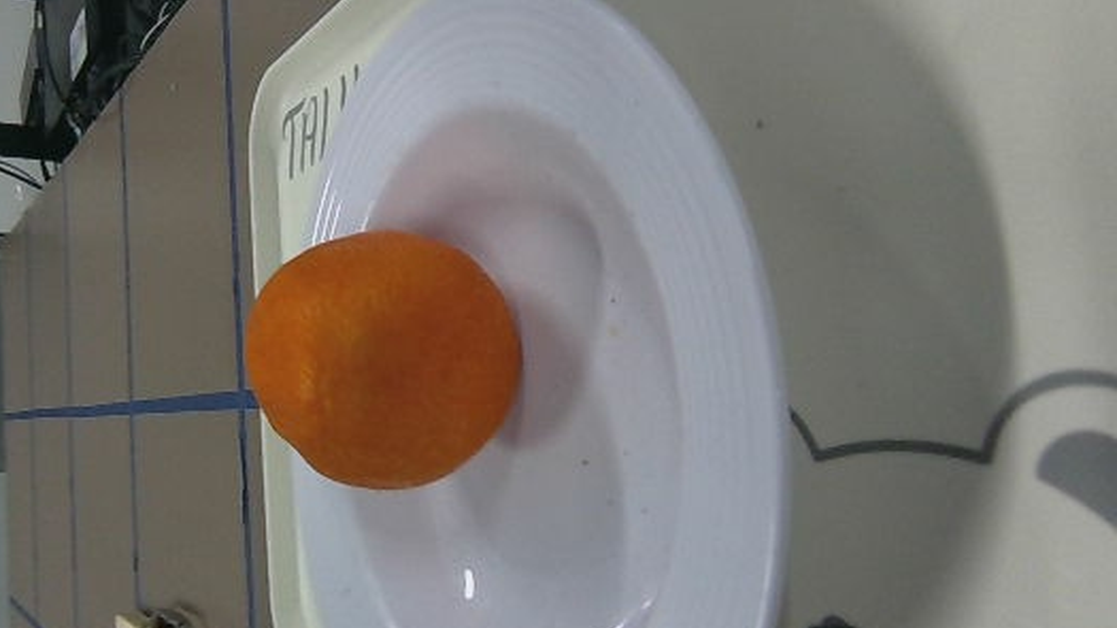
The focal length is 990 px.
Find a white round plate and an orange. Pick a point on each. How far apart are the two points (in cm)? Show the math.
White round plate: at (547, 620), depth ~ 27.8 cm
Orange: at (381, 335), depth ~ 25.7 cm
Difference across the image ~ 9.3 cm
Depth difference = 27.8 - 25.7 = 2.1 cm
Distance = sqrt(difference across the image**2 + depth difference**2) = sqrt(9.3**2 + 2.1**2) = 9.5 cm
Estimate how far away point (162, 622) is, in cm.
62.5
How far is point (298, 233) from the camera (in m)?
0.44
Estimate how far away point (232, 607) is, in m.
0.52
